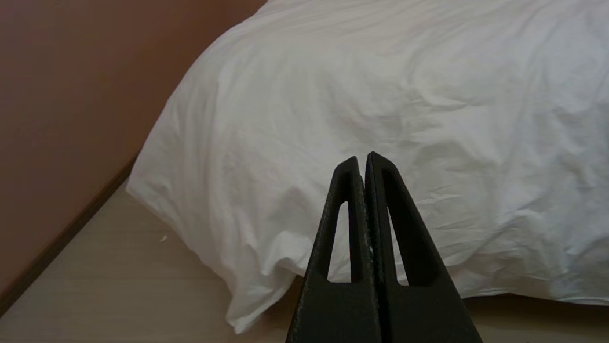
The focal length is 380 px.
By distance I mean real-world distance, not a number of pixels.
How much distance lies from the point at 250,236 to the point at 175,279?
586mm

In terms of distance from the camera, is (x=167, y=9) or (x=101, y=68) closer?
(x=101, y=68)

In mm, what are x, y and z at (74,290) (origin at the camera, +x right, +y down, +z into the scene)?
(-643, 334, 1087)

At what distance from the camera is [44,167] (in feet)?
4.01

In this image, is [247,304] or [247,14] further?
[247,14]

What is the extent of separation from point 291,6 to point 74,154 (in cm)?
92.1

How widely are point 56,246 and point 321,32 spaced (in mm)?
1096

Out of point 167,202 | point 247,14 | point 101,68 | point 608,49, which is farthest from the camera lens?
point 247,14

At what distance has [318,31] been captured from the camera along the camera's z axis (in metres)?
0.69

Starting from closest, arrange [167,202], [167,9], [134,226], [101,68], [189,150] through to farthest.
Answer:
[189,150] < [167,202] < [134,226] < [101,68] < [167,9]

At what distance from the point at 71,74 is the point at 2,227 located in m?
0.55

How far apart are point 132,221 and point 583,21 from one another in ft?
4.38

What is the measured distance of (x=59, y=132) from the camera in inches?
50.49

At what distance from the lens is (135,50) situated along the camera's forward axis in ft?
5.59

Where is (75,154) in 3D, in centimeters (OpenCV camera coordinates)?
(-77.9, -5.8, 134.1)

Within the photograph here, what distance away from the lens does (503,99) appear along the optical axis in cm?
52.8

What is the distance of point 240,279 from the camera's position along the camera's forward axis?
24.06 inches

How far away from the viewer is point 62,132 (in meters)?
1.29

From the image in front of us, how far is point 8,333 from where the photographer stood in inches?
39.19

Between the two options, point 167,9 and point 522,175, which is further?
point 167,9

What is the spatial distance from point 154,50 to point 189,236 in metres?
1.34

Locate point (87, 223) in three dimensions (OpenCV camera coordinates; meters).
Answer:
(-0.751, 0.183, 1.354)

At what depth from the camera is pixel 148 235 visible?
1.24 meters
